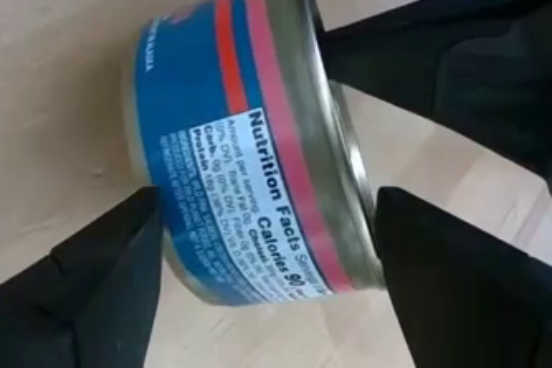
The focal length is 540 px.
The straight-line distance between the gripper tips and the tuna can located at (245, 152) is 13 millimeters.
